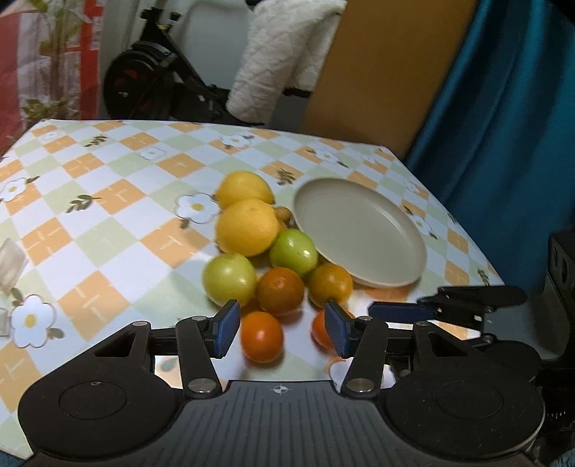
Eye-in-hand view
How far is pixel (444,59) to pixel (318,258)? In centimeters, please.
Straight line: 65.7cm.
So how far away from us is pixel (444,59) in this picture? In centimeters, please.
Depth: 47.7cm.
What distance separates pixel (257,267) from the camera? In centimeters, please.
Estimated at 27.4cm.
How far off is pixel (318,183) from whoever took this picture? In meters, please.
0.380m.
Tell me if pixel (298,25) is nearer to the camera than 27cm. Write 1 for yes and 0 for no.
0
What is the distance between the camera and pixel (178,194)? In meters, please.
Estimated at 0.316m.
